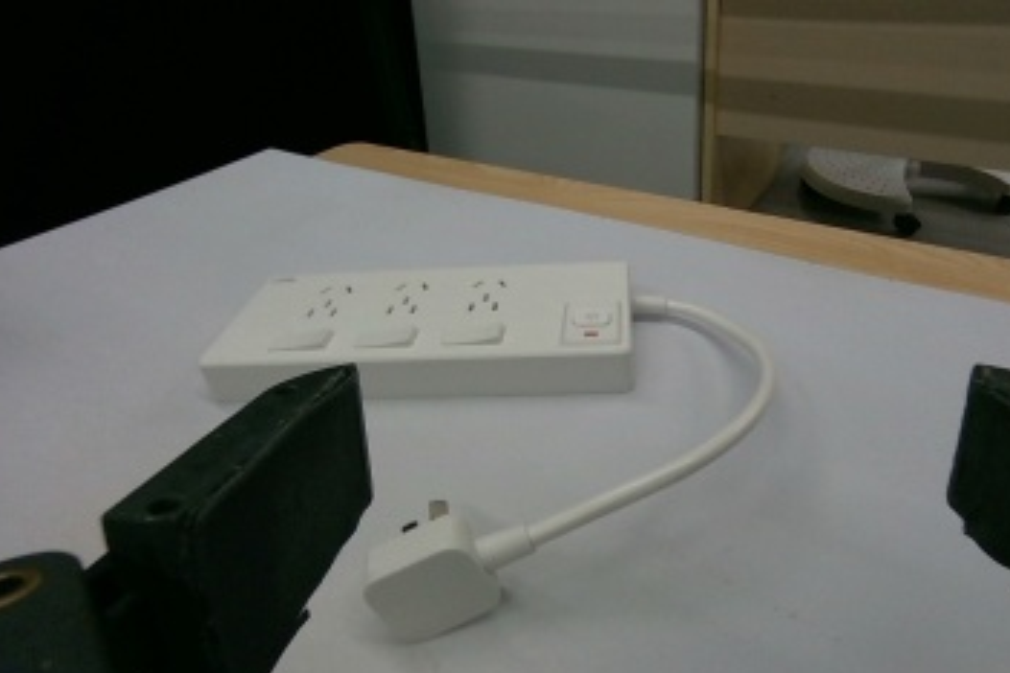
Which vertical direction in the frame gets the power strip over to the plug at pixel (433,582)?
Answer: down
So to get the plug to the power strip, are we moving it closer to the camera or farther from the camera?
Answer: farther
